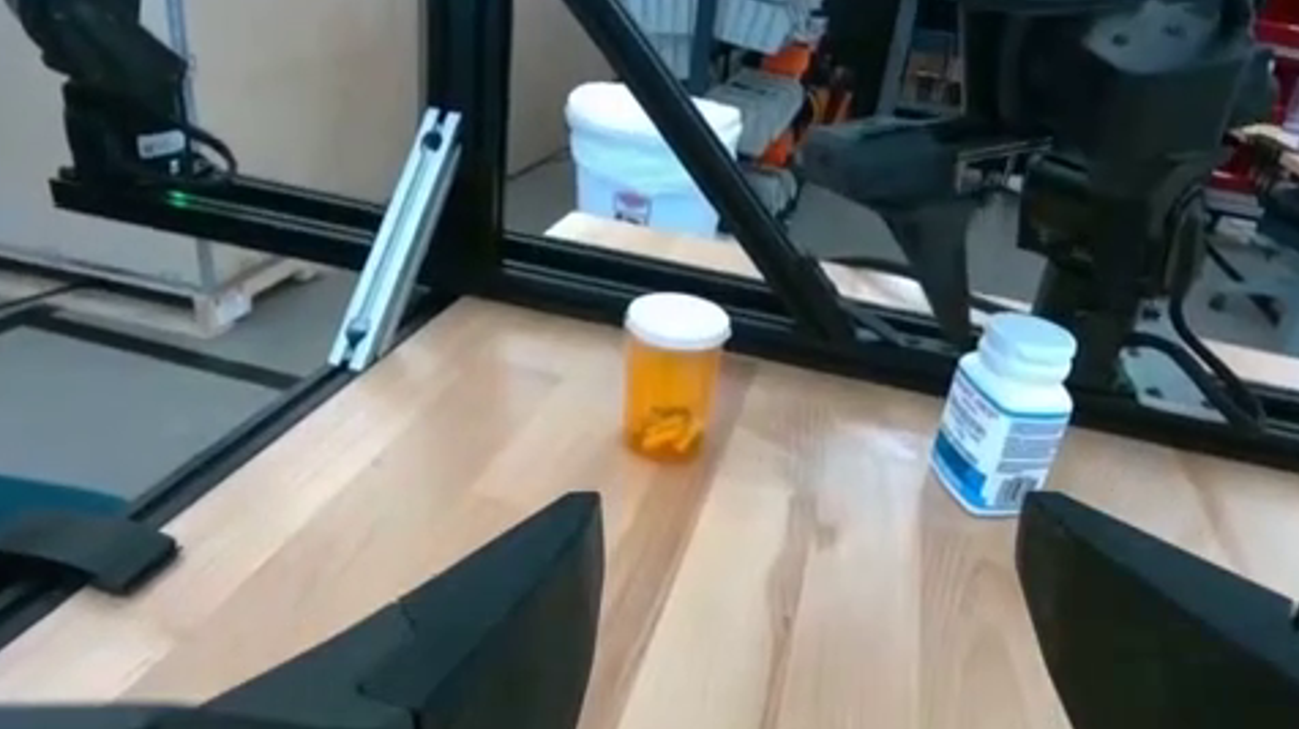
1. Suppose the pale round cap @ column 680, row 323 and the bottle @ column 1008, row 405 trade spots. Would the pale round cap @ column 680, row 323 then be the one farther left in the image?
no
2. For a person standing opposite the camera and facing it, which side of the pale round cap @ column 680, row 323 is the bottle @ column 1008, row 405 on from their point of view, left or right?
left
